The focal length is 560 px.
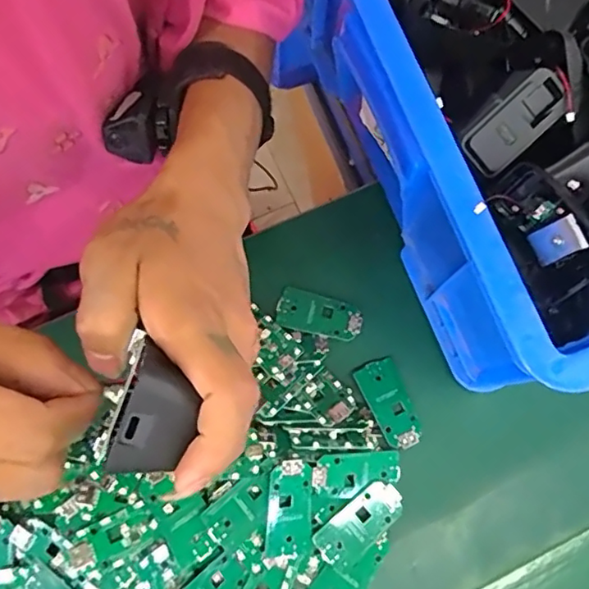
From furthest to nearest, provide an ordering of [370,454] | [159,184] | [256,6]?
[370,454] → [256,6] → [159,184]

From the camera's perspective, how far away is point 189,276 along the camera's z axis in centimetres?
22.5

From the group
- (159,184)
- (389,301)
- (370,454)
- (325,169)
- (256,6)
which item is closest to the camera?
(159,184)

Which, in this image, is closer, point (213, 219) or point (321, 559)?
point (213, 219)

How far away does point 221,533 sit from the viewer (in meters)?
0.352

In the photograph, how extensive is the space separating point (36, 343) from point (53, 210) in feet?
0.674

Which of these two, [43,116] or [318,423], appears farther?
[318,423]

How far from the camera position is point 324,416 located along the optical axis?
1.255 ft

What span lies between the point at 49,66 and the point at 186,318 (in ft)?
0.501

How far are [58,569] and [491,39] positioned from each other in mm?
424

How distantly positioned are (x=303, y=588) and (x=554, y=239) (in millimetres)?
271

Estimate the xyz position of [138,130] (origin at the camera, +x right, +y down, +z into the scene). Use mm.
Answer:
(-93, -98, 335)

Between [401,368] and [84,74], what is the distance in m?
0.281

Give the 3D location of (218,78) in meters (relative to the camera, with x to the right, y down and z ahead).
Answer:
(-0.044, -0.125, 0.325)

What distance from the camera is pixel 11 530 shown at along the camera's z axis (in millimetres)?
359

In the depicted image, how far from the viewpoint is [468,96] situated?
0.344 meters

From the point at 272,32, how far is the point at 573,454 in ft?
1.186

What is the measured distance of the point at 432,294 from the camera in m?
0.408

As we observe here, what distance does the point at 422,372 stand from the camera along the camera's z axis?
411 millimetres

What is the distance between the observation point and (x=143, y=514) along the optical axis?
359 millimetres

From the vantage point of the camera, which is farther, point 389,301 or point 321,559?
point 389,301

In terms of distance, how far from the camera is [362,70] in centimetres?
34.6

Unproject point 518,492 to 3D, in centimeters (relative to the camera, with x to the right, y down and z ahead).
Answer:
(15.9, 14.0, 39.7)
